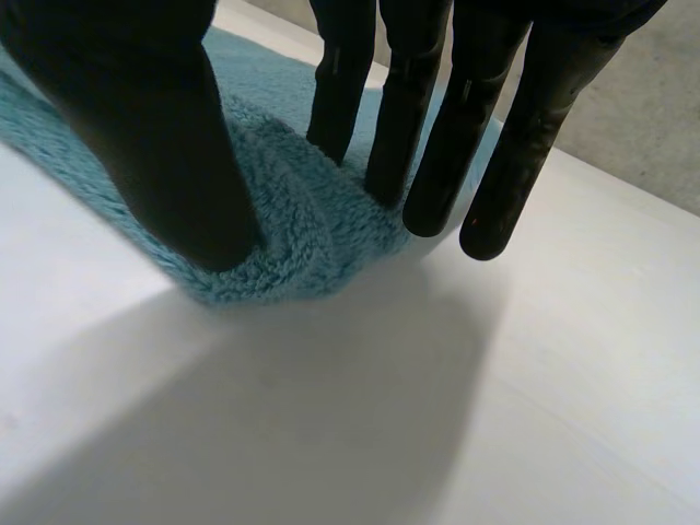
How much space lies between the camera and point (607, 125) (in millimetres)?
557

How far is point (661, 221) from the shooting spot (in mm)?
488

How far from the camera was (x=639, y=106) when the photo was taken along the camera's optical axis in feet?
1.751

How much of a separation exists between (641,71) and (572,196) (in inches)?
7.85

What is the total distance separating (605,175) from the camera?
0.561 meters

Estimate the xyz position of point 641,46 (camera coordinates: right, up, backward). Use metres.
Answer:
(0.355, 0.255, -0.513)

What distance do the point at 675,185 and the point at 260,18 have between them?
63.8cm

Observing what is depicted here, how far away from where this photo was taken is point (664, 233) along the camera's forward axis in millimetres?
462

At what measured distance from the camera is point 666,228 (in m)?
0.476

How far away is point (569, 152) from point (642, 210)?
0.131 meters

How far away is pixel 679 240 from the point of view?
0.459m

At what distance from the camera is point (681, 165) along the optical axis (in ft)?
1.749

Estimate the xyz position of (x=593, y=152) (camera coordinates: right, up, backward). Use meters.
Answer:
(0.332, 0.143, -0.574)

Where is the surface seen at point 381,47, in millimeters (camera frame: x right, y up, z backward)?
(54, 328, -664)

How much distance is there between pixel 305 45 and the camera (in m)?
0.626
